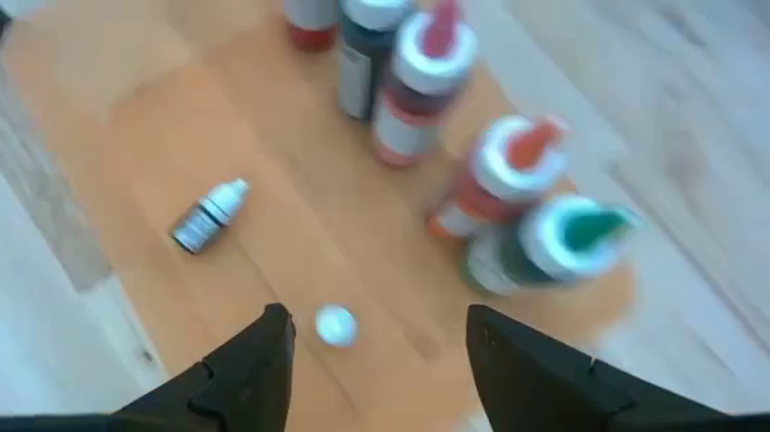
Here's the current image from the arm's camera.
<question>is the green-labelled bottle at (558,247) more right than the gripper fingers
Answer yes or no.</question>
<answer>Yes</answer>
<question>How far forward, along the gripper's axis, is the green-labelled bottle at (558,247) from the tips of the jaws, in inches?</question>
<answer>1.9</answer>
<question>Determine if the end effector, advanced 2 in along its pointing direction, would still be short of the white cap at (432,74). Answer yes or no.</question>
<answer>Yes</answer>
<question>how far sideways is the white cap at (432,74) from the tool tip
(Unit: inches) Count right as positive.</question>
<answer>1.0</answer>
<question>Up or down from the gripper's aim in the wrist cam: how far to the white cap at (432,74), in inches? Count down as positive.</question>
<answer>-2.3</answer>
